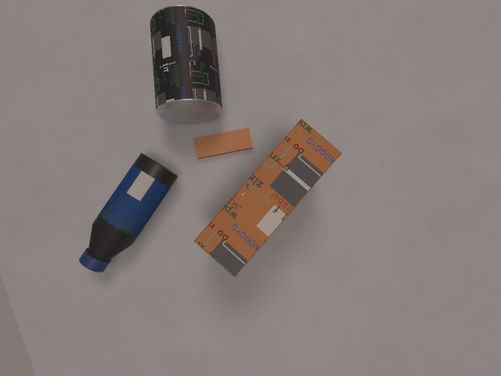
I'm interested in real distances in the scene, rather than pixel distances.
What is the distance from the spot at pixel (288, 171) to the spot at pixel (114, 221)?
About 19.4 cm.
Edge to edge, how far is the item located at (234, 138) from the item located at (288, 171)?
About 3.0 cm.
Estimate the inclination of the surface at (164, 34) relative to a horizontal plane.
About 22°.
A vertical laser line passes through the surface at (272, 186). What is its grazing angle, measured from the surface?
About 90°.
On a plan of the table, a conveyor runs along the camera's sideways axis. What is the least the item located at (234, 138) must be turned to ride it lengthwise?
About 11°.
